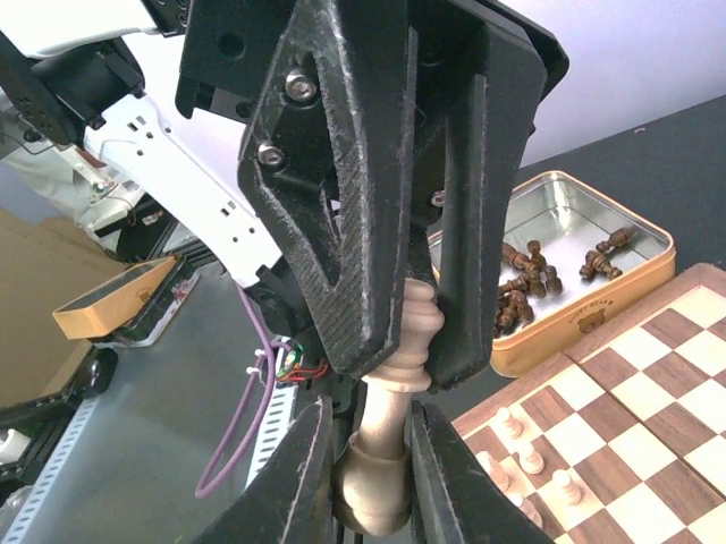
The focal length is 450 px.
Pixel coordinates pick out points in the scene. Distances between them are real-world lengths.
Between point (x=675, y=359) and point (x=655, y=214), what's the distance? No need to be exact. 20 cm.
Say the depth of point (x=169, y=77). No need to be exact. 60 cm.
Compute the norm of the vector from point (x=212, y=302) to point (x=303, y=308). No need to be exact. 37 cm.
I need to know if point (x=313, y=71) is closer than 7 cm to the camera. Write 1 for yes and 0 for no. 0
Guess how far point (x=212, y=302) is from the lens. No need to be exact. 75 cm.
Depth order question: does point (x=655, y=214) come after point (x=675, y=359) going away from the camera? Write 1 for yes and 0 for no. 1
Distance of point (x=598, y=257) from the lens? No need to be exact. 43 cm.
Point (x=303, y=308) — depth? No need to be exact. 43 cm.
